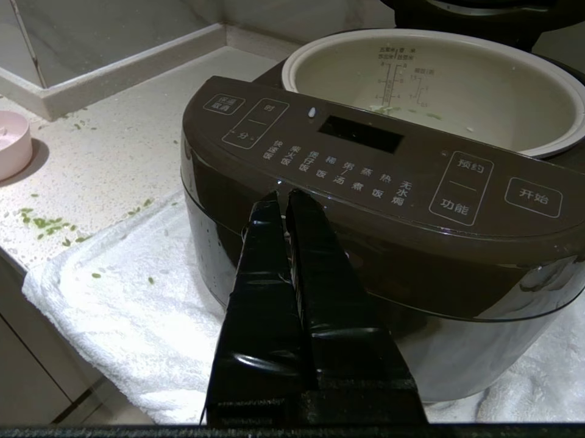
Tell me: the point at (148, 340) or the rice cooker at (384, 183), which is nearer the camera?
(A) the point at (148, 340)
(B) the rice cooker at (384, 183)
B
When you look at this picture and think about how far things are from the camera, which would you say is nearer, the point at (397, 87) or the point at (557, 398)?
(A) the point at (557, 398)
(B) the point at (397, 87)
A
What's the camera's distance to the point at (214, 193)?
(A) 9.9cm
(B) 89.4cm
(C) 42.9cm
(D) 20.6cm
D
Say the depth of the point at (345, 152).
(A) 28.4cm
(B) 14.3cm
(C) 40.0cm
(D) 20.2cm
D
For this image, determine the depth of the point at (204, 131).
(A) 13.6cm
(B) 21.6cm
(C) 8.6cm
B
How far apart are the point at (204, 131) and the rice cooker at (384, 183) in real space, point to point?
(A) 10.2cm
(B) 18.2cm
A
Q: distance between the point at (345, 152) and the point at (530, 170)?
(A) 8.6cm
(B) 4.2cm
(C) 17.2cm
A
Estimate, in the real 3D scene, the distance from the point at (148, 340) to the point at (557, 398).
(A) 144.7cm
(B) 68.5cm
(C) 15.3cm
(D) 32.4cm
D
